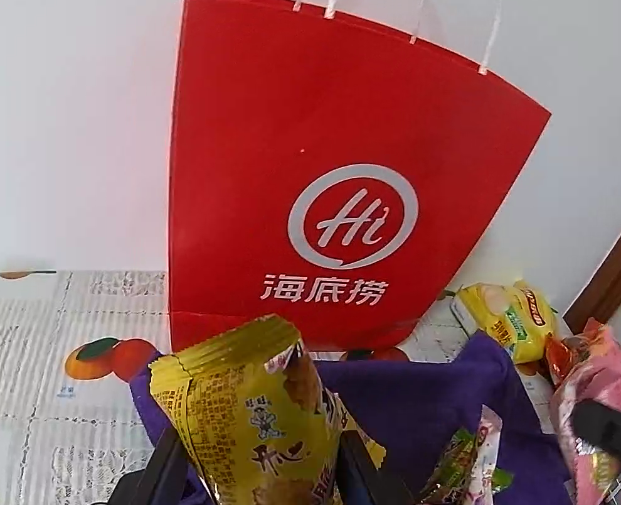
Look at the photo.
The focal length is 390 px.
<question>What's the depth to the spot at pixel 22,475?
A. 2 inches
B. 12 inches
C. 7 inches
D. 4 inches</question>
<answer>C</answer>
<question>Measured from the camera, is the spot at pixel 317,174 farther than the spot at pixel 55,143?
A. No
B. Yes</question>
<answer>A</answer>
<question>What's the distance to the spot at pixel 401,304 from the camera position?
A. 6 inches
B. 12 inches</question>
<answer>B</answer>
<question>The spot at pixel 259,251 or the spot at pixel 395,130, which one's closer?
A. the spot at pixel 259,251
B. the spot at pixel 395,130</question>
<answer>B</answer>
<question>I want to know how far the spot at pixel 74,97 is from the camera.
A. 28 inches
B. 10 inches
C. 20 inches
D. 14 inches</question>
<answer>B</answer>
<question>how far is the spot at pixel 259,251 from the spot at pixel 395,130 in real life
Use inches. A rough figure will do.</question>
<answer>4 inches</answer>
